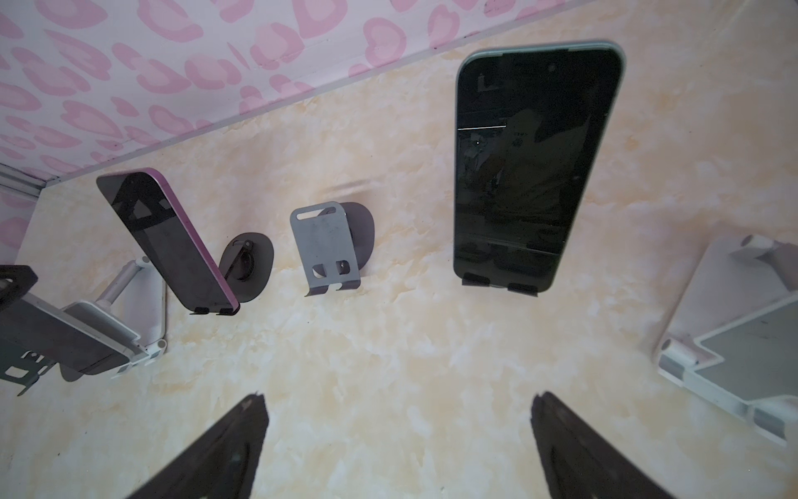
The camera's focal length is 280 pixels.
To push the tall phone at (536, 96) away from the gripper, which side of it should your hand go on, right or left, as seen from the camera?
left

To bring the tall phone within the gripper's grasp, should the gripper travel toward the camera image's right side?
yes

